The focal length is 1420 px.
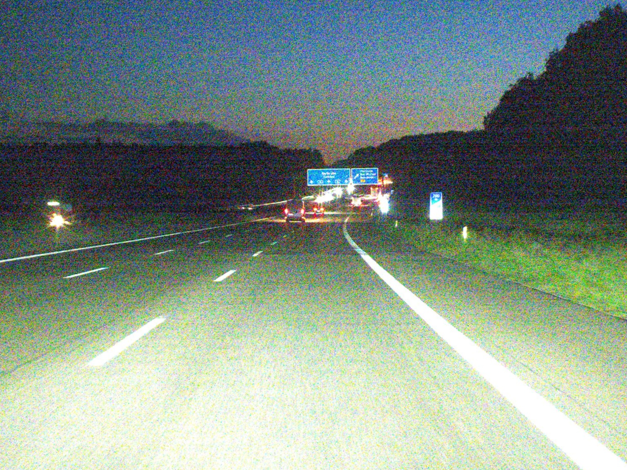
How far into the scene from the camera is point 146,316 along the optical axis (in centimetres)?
2133

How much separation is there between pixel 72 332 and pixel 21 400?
6.51 metres

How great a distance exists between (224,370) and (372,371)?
1.47m

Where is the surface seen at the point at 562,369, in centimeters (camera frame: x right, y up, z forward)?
(255, -137, 1455)

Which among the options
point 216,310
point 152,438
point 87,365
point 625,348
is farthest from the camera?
point 216,310

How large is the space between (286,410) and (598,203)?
37.4 metres

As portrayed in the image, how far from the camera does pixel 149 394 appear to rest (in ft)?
40.0

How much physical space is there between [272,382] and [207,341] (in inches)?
161

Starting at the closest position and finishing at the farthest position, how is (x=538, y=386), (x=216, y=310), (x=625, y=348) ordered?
1. (x=538, y=386)
2. (x=625, y=348)
3. (x=216, y=310)

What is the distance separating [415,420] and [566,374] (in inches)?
146

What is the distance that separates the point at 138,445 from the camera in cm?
951

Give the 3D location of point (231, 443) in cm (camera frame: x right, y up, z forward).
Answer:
(-55, -140, 961)

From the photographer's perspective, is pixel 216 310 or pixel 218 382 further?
pixel 216 310

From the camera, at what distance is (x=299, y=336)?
1824cm

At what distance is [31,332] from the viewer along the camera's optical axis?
18295 mm

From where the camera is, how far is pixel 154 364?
1455cm

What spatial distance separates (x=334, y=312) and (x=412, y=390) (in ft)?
33.1

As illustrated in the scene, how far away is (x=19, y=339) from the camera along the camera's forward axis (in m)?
17.3

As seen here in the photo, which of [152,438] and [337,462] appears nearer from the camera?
[337,462]

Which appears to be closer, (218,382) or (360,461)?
(360,461)

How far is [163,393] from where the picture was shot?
1221 centimetres

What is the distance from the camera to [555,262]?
34.3 m

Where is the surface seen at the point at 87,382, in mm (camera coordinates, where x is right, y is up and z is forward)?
(-2062, -1340, 12986)
